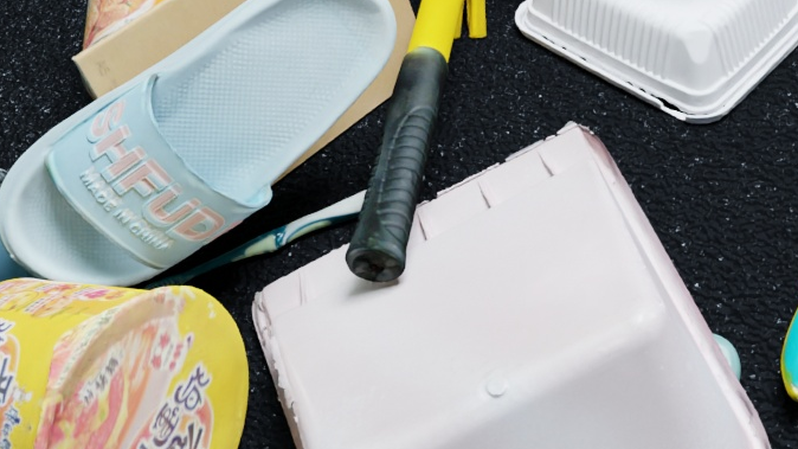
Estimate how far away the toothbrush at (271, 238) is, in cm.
65.7
